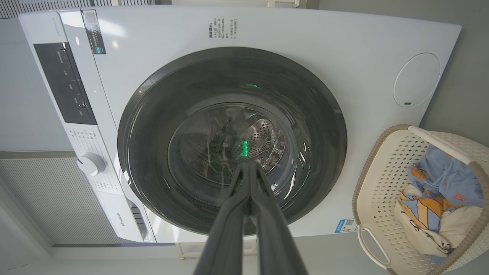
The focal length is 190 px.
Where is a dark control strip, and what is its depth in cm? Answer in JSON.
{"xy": [63, 83], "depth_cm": 32.1}
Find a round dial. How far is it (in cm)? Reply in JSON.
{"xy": [91, 164], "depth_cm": 38.8}
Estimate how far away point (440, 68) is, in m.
0.356
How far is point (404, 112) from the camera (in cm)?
39.6
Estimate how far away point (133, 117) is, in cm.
32.6
